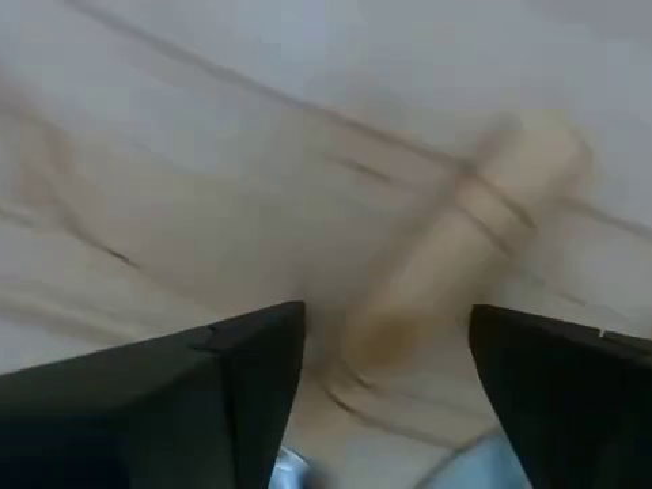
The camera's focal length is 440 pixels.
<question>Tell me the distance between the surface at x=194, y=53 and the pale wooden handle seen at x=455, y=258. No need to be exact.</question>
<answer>3 in</answer>
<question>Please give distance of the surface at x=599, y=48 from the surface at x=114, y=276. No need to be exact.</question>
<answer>5 in</answer>
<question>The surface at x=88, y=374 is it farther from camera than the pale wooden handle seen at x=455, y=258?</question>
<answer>nope</answer>
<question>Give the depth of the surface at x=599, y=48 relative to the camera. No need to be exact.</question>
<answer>4 in</answer>
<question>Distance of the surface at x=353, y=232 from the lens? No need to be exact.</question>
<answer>4 in</answer>
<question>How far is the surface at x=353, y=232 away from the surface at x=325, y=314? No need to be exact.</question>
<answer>1 in</answer>
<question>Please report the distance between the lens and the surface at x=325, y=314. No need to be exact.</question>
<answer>4 in</answer>
